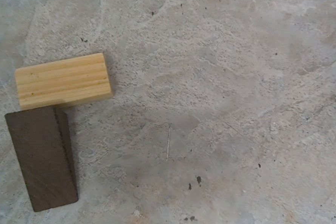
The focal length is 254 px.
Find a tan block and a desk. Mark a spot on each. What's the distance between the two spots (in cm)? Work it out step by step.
Tan block: pixel (63, 81), depth ≈ 17.7 cm
Desk: pixel (229, 30), depth ≈ 21.9 cm
Offset in the image plane ≈ 13.1 cm
Depth offset = 21.9 − 17.7 = 4.2 cm
Straight-line distance = √(offset in the image plane² + depth offset²) = √(13.1² + 4.2²) = 13.8 cm
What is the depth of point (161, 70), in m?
0.204
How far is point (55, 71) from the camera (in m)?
0.177
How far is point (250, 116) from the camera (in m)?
0.208
